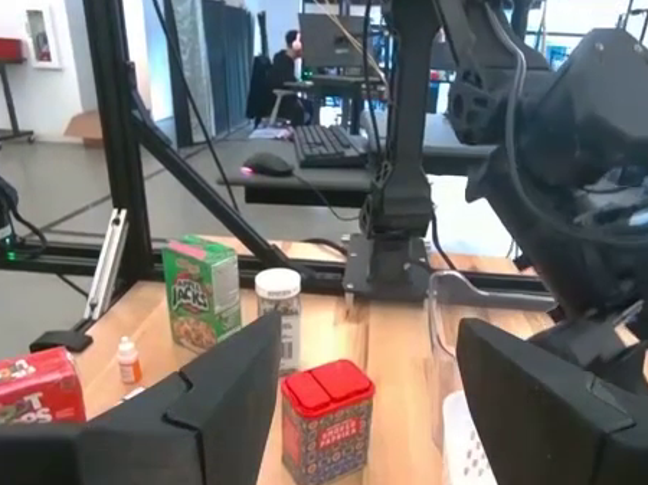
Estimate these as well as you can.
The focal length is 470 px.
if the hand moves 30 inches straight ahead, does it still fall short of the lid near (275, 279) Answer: nope
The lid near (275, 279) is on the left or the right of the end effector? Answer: left
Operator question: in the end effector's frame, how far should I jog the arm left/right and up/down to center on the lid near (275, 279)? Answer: 2.7 inches left, then 5.2 inches down
